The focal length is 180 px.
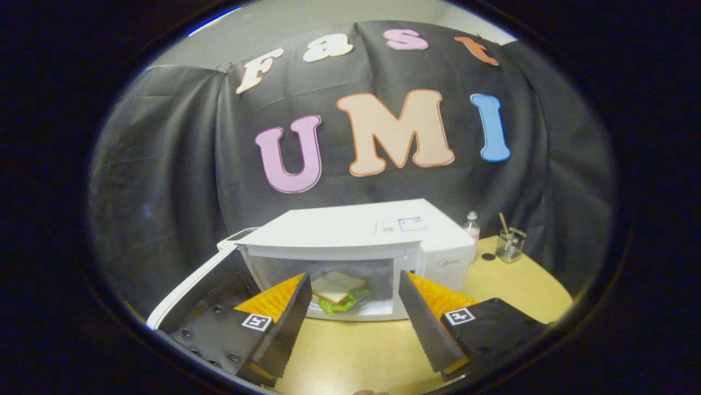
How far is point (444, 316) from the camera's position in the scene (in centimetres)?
6.4

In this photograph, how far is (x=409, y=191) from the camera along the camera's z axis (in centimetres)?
57.0

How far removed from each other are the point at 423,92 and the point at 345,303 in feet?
2.42

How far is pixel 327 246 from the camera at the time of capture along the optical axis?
0.26 m

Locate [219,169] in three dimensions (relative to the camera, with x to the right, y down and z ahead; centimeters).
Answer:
(-61.3, -16.8, 64.1)

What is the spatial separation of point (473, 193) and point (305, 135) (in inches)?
25.50

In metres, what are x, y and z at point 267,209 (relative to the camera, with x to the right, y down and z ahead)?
(-0.340, 0.036, 0.663)

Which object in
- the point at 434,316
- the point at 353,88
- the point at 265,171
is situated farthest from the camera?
the point at 265,171

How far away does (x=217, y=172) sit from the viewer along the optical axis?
645mm

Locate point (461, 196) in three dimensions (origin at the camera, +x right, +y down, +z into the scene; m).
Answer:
(0.394, -0.020, 0.540)

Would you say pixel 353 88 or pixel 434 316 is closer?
pixel 434 316

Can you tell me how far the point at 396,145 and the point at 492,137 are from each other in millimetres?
387

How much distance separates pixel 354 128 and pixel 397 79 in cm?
27.9

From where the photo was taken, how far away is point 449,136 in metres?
0.49

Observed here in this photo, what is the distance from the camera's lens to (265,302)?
89mm

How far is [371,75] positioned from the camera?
1.581 feet

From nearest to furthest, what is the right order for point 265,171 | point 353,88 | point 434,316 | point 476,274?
point 434,316 < point 476,274 < point 353,88 < point 265,171

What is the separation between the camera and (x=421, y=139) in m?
0.52

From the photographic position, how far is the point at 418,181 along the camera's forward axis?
55.6 centimetres

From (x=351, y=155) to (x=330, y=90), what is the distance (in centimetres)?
29.4

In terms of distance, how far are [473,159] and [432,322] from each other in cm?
63.2

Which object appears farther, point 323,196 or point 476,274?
point 323,196

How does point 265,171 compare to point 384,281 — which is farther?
point 265,171
